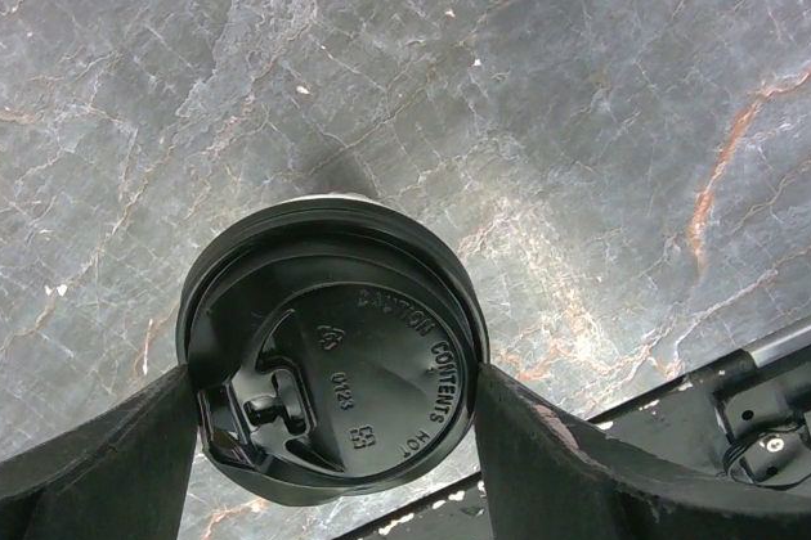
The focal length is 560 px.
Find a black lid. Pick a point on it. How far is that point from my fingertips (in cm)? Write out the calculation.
Where the fingertips would meet: at (335, 380), depth ≈ 14.9 cm
Black lid: at (335, 341), depth ≈ 13.6 cm
Forward = object depth − fingertip depth = 13.6 − 14.9 = -1.3 cm
Right of the fingertips ≈ 0.0 cm
Down from the fingertips ≈ -1.1 cm
Distance = √(forward² + right² + down²) = √((-1.3)² + 0.0² + (-1.1)²) = 1.7 cm
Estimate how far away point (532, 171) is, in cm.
26.3
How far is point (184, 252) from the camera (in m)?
0.283
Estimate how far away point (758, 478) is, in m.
0.302
